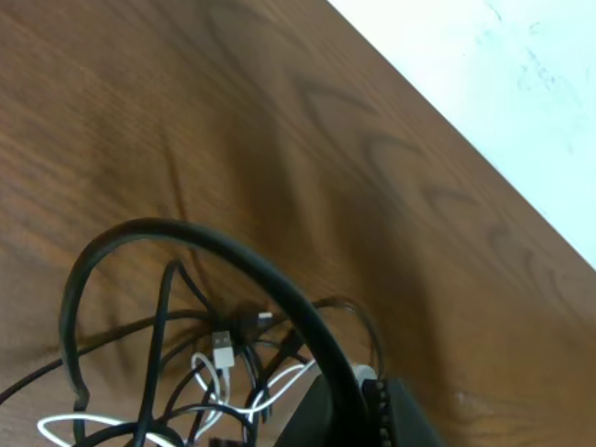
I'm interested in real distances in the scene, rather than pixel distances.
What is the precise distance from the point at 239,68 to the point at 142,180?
0.133 metres

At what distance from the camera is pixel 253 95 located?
0.429 metres

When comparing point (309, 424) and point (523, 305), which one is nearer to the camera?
point (309, 424)

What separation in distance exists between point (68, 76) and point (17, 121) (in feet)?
0.152

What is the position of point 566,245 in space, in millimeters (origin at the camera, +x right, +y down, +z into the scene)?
(443, 35, 718)

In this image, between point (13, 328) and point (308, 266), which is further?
point (308, 266)

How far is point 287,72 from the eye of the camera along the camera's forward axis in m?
0.451

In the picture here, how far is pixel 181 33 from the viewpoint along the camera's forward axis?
15.68 inches

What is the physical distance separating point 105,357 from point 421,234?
1.134ft

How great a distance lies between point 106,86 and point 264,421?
29.8 cm

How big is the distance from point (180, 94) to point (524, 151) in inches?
16.52

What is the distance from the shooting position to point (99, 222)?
355mm

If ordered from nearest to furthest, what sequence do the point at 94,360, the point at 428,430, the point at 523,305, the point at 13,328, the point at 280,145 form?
the point at 428,430, the point at 13,328, the point at 94,360, the point at 280,145, the point at 523,305

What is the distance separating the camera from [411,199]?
52.9 centimetres

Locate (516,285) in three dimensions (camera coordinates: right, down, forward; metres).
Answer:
(0.313, 0.088, 0.632)

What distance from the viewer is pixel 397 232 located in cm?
51.2

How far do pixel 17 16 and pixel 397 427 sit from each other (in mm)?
377

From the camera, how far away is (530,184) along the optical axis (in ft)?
2.040

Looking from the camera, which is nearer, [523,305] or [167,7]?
[167,7]

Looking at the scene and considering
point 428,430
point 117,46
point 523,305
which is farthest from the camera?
point 523,305

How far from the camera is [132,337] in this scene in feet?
1.180

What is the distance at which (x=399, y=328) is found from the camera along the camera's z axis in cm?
50.4

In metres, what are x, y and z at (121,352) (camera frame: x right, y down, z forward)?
(-0.126, 0.094, 0.355)
